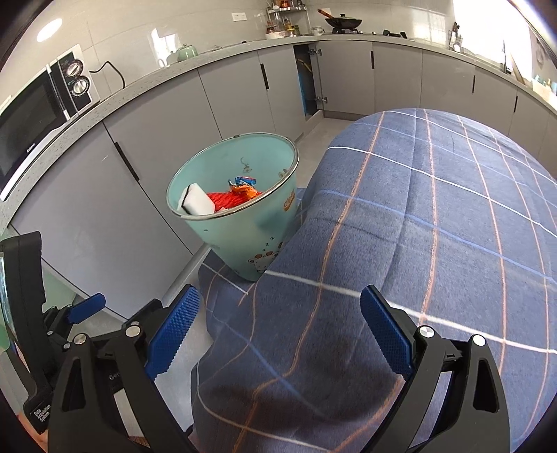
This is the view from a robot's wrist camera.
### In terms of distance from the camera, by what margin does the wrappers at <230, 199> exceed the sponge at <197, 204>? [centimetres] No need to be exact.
Estimated 9 cm.

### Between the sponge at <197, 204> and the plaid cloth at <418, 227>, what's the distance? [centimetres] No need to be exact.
That's roughly 28 cm.

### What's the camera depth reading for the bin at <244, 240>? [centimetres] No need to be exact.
Close to 30 cm.

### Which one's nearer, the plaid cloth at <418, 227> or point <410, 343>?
Looks like point <410, 343>.

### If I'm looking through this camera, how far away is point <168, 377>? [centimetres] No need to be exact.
Looks like 61 cm.

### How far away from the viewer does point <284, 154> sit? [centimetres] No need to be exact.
I'd say 36 cm.

